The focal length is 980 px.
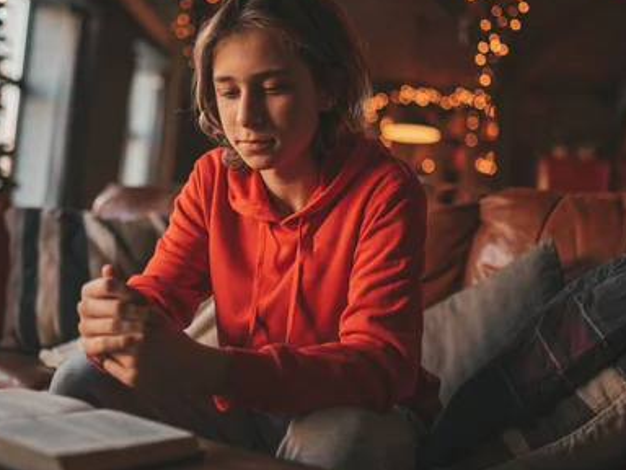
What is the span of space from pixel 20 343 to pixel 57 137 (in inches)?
174

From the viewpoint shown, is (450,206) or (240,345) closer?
(240,345)

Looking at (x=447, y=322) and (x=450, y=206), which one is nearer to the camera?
(x=447, y=322)

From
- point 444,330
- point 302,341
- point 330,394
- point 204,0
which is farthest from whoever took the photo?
point 204,0

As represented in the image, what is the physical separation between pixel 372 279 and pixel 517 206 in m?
1.10

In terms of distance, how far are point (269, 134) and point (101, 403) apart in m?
0.46

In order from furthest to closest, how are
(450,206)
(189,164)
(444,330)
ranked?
(189,164) > (450,206) > (444,330)

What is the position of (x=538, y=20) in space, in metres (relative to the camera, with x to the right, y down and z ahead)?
(1.99, -1.89, 8.76)

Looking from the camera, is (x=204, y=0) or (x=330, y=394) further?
(x=204, y=0)

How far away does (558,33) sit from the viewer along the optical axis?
30.4ft

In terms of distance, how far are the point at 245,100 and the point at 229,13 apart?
0.19m

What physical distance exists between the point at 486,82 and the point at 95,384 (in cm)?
749

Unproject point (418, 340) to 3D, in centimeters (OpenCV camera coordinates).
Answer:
(15, 15, 140)

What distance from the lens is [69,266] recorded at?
9.00ft

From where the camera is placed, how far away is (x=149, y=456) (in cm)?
94

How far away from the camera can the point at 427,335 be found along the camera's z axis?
6.79 ft

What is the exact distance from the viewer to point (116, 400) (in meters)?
1.41

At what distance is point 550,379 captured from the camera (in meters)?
1.70

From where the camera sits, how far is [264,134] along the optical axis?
4.79 ft

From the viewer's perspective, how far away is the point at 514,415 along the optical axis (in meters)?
1.72

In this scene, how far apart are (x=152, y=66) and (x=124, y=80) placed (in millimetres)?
1445

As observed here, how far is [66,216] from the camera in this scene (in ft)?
9.27

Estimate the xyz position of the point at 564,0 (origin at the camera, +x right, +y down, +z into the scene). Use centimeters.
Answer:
(205, -191, 811)
